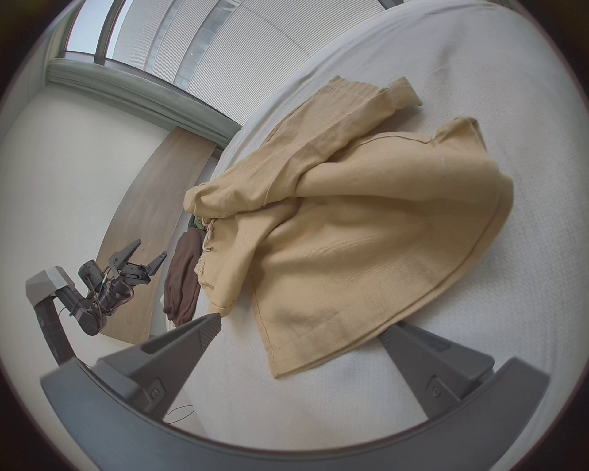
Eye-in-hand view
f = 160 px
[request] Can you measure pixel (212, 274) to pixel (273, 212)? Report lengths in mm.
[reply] 200 millimeters
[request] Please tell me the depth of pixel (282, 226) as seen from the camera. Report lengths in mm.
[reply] 139 millimeters
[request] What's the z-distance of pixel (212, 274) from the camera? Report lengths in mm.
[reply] 266 millimeters
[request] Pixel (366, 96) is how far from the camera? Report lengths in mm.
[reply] 127 millimeters
